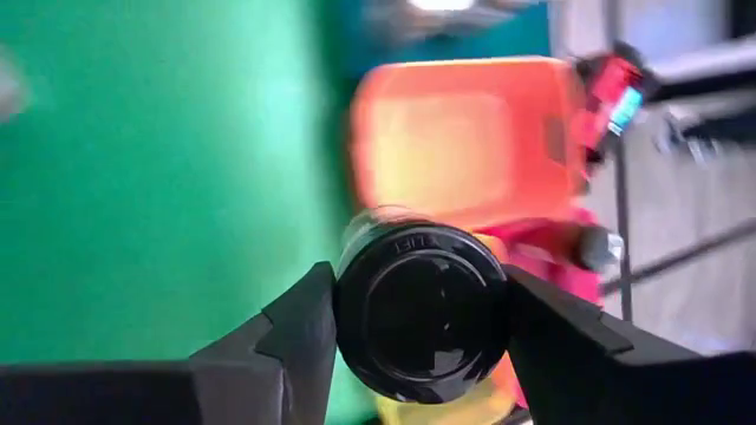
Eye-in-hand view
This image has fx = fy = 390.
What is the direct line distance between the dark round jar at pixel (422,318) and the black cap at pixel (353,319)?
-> 1.6 cm.
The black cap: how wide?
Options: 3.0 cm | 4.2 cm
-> 4.2 cm
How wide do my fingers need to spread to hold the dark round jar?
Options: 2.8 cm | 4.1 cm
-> 4.1 cm
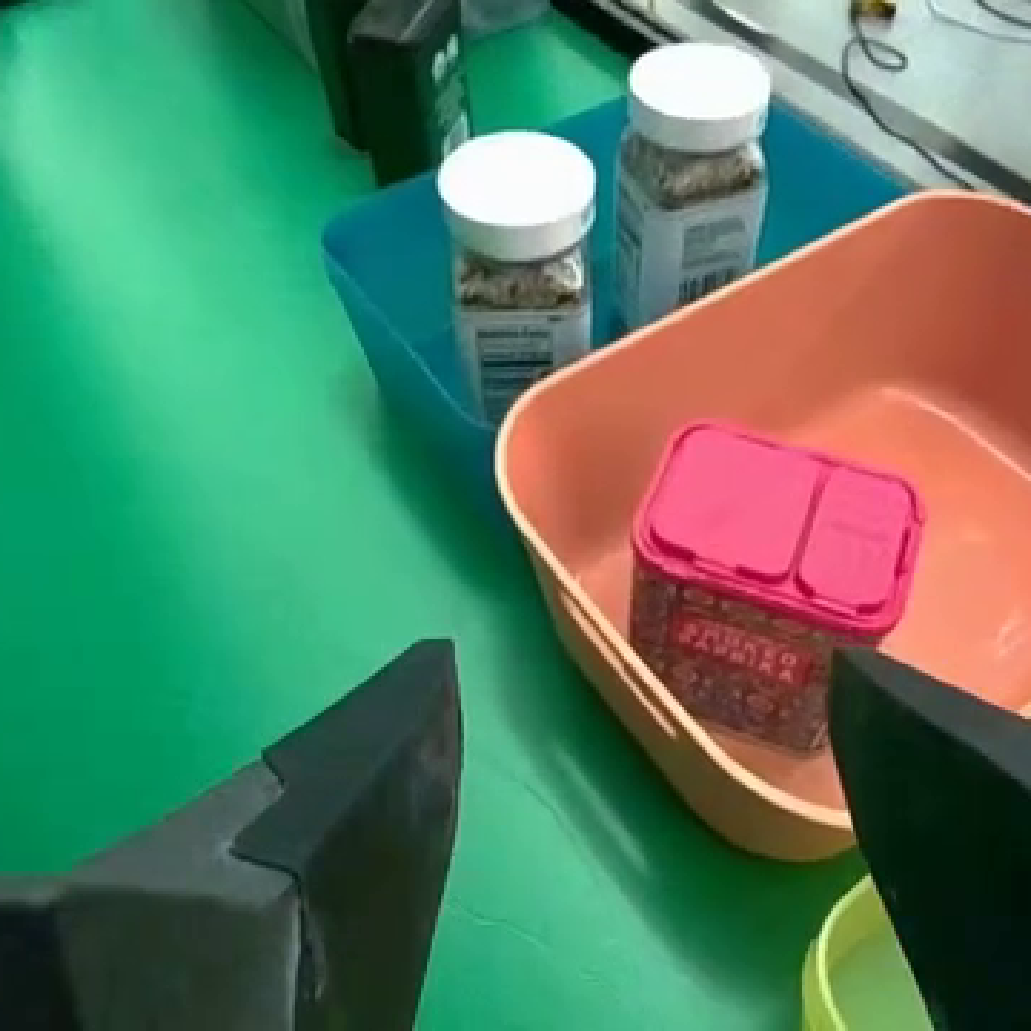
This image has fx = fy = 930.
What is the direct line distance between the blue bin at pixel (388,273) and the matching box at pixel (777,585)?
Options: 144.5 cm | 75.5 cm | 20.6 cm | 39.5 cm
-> 20.6 cm
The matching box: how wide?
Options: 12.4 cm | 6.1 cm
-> 6.1 cm
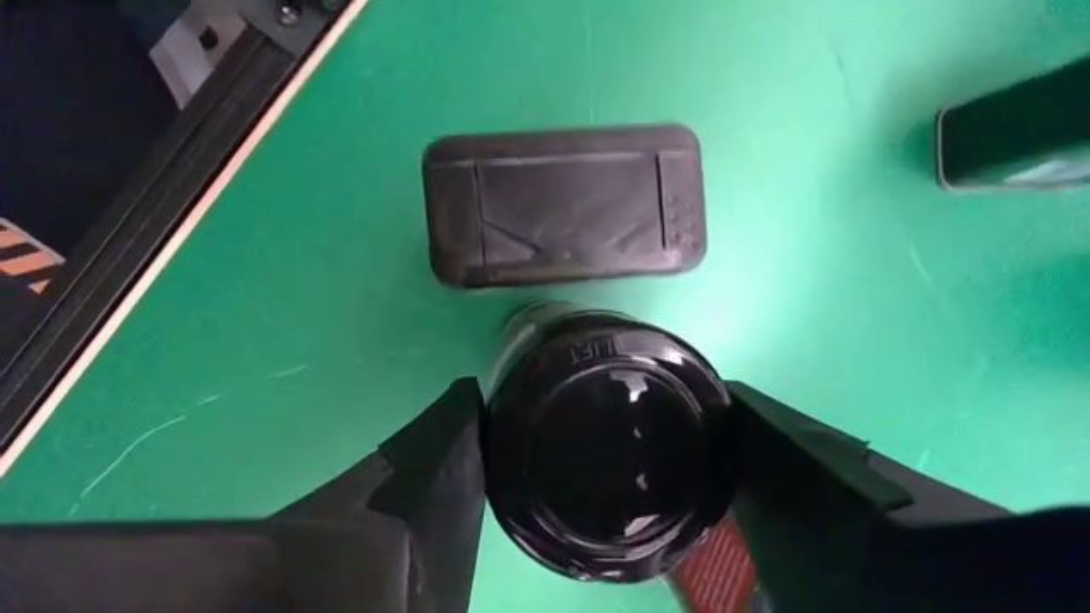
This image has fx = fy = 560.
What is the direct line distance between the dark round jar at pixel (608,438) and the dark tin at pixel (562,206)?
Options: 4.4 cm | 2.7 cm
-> 4.4 cm
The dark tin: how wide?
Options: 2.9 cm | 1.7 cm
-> 2.9 cm
